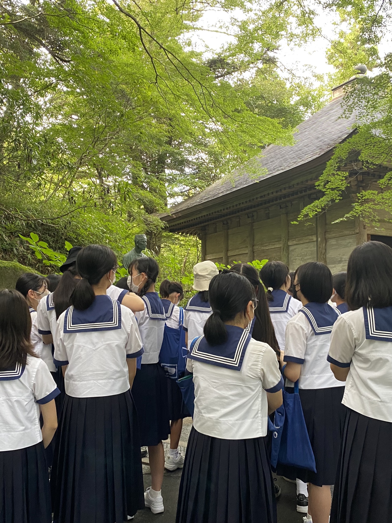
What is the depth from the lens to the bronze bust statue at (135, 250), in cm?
439.5
